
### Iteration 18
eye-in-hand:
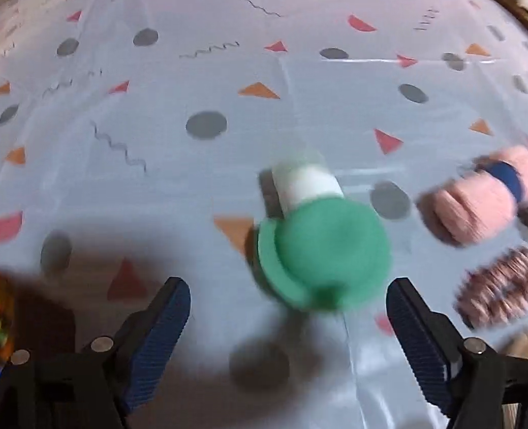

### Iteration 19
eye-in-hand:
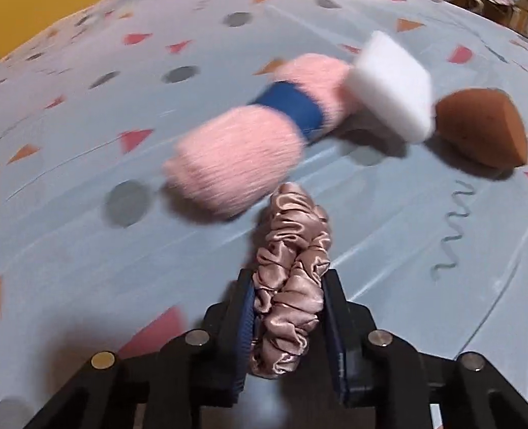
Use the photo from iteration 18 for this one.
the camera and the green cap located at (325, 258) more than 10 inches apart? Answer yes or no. no
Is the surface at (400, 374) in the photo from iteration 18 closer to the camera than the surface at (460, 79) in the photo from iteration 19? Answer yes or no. yes
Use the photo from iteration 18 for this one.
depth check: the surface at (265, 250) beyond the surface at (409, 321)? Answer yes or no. yes
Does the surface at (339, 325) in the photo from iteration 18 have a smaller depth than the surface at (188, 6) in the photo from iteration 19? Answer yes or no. yes
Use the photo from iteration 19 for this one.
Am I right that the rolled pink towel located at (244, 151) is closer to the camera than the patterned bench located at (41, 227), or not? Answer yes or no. yes
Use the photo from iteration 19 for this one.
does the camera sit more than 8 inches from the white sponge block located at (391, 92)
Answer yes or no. no
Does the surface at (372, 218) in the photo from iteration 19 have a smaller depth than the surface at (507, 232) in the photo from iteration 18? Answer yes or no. yes
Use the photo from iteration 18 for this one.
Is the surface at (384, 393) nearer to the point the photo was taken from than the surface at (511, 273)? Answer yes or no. yes
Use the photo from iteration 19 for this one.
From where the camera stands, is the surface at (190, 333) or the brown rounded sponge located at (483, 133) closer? the surface at (190, 333)
